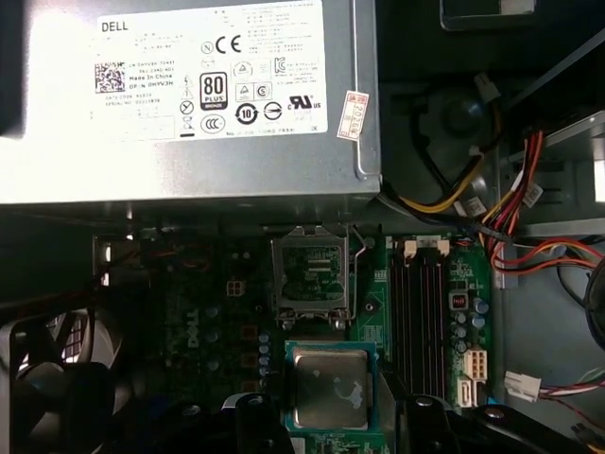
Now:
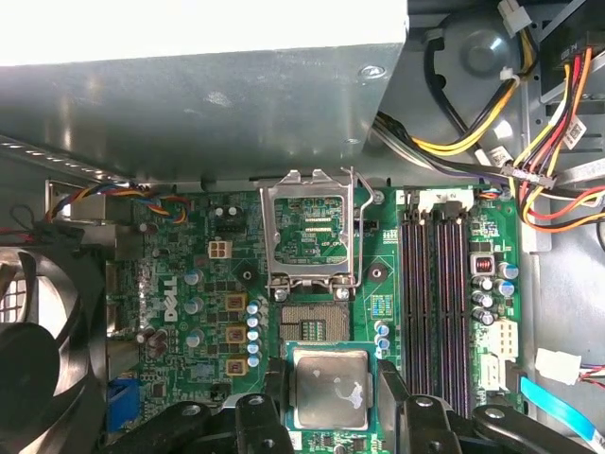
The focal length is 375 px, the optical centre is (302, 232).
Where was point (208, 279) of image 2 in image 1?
[225, 312]
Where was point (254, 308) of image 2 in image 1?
[265, 338]
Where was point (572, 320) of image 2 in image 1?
[536, 346]
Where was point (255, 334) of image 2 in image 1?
[266, 359]
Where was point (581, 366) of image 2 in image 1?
[541, 387]
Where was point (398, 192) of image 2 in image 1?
[387, 238]
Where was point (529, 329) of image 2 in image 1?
[499, 355]
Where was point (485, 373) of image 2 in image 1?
[460, 392]
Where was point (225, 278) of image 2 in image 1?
[240, 311]
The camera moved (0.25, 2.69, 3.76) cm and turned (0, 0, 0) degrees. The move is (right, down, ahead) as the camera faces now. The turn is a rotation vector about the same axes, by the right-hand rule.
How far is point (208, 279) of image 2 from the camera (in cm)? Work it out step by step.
Same point in image 1: (225, 312)
Lens distortion: small
With the camera's turn undone = (225, 312) rotated by (0, 0, 0) degrees = (225, 312)
Parallax in y = 312 - 279 = 33 px
Pixels from centre = 312 - 232 = 80 px
Depth = (focal length · move down - pixels from centre · move ahead) / parallax = (375 · 2.69 - 80 · 3.76) / 33 = (1008.75 - 300.8) / 33 = 707.95 / 33 = 21.5 cm
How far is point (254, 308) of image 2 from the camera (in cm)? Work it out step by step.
Same point in image 1: (265, 338)
Lens distortion: small
With the camera's turn undone = (265, 338) rotated by (0, 0, 0) degrees = (265, 338)
Parallax in y = 338 - 308 = 30 px
Pixels from centre = 338 - 232 = 106 px
Depth = (focal length · move down - pixels from centre · move ahead) / parallax = (375 · 2.69 - 106 · 3.76) / 30 = (1008.75 - 398.56) / 30 = 610.19 / 30 = 20.3 cm
